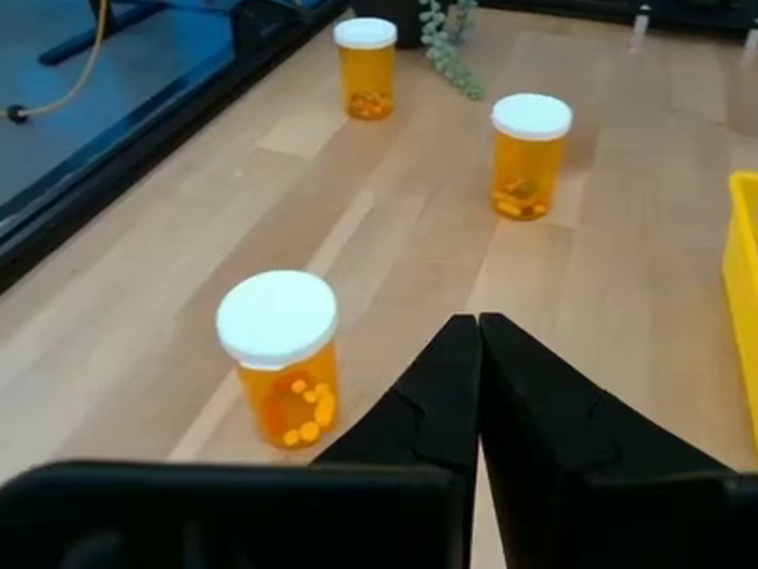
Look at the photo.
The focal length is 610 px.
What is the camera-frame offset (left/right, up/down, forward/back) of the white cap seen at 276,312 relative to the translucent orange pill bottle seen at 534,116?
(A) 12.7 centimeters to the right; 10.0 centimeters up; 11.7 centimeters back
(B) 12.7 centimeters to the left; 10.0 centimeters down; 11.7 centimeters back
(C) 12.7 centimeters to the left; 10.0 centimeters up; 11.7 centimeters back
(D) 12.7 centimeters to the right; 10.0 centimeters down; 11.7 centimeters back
B
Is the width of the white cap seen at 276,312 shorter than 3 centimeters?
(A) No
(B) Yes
A
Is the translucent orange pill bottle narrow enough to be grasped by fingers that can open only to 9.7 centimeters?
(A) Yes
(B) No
A
